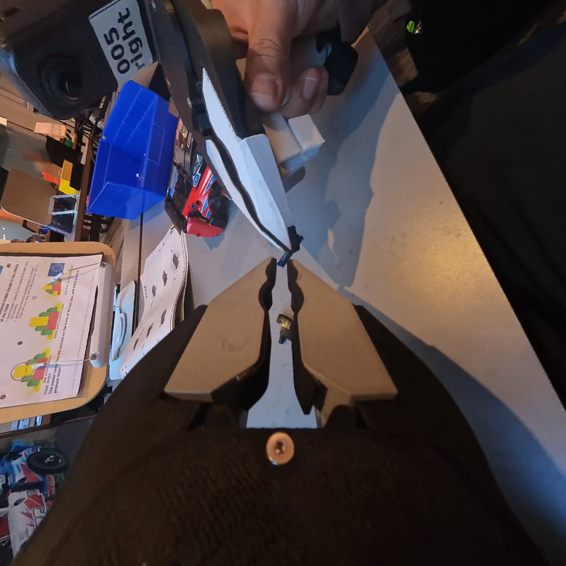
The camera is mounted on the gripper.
- As seen in the photo, which lies farther from the camera: pixel (1, 99) or pixel (429, 312)?
- pixel (1, 99)
- Is the distance from the camera to pixel (227, 393) smaller than the distance from the camera to pixel (35, 388)?
- yes
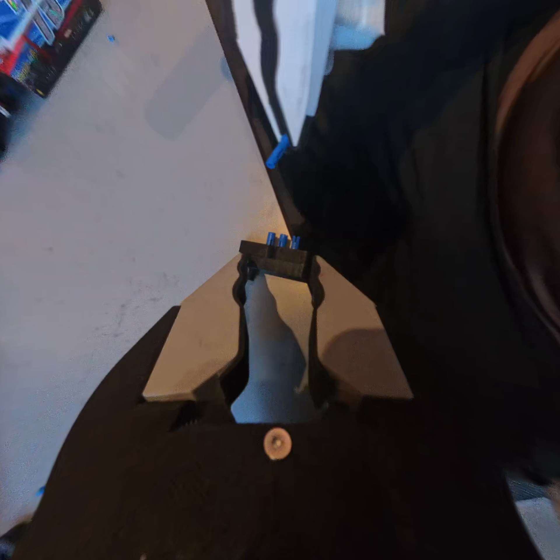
- As seen in the photo, which lies farther from the camera: pixel (271, 162) or pixel (93, 198)?
- pixel (93, 198)
- Is the distance from the camera to pixel (303, 139) smaller than the distance from the camera to pixel (361, 90)?
- yes
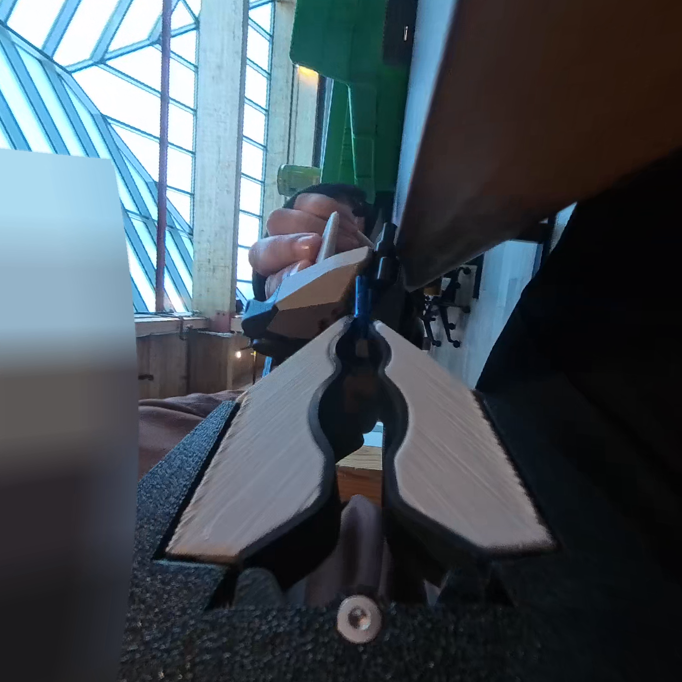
- As seen in the photo, which lies farther from the camera: pixel (677, 93) or pixel (319, 255)?
- pixel (319, 255)
- Is the distance from the camera to pixel (328, 199) smaller than the distance from the camera to pixel (580, 582)?
- no
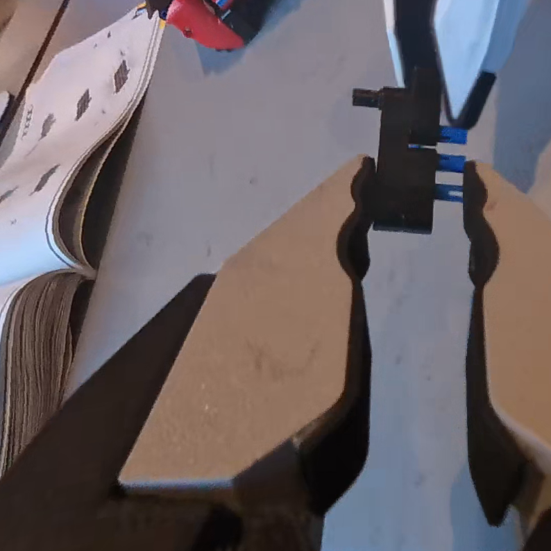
- As seen in the photo, which lies farther from the camera: pixel (397, 37) or pixel (461, 241)?
- pixel (461, 241)
- Is the distance from the camera to pixel (216, 385) smaller than the distance from the camera to pixel (18, 391)?
- yes
